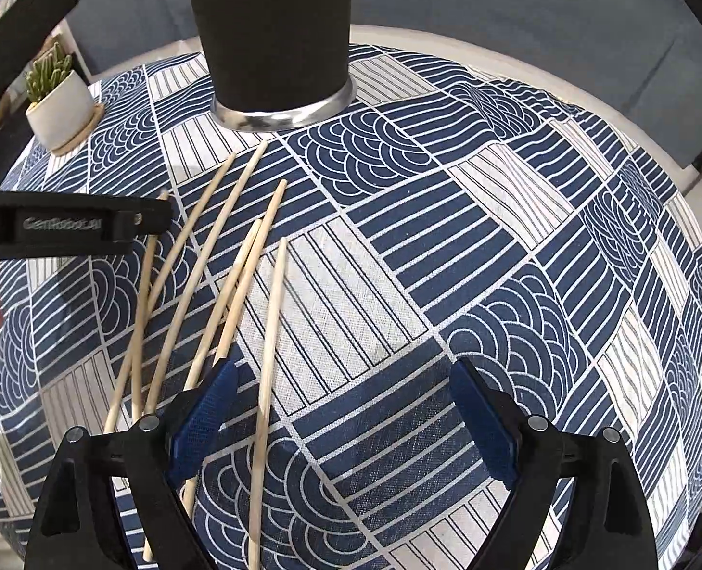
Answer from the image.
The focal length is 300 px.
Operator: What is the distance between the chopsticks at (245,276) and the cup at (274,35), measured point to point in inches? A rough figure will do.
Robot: roughly 5 inches
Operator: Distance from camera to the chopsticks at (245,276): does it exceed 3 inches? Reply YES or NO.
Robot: YES
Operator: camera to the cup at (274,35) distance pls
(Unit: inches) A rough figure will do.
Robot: roughly 5 inches
